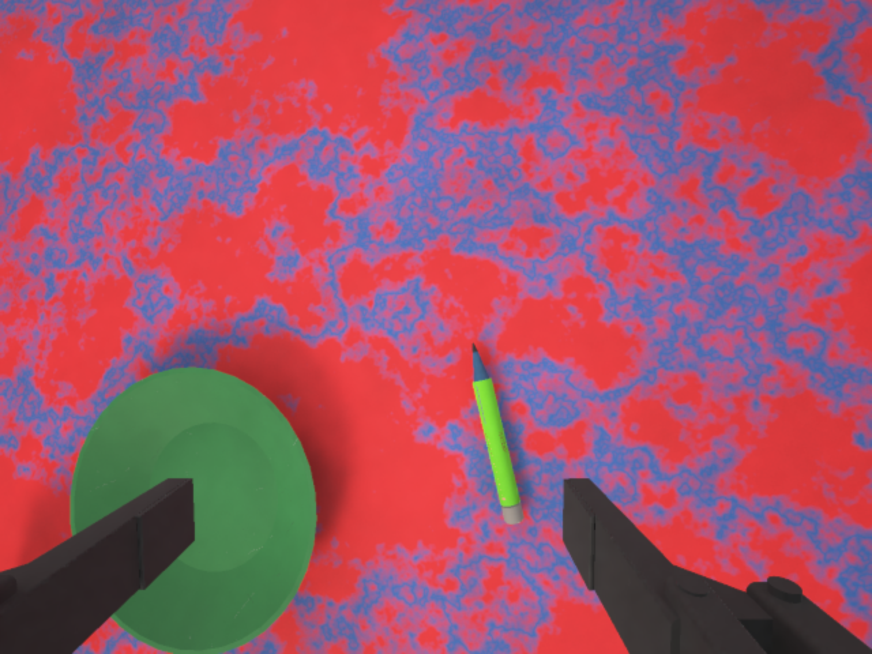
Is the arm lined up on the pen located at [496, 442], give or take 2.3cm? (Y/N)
N
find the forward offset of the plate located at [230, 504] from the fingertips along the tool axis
around 12.9cm
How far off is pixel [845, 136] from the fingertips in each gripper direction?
21.9cm right, 14.1cm up and 9.9cm forward
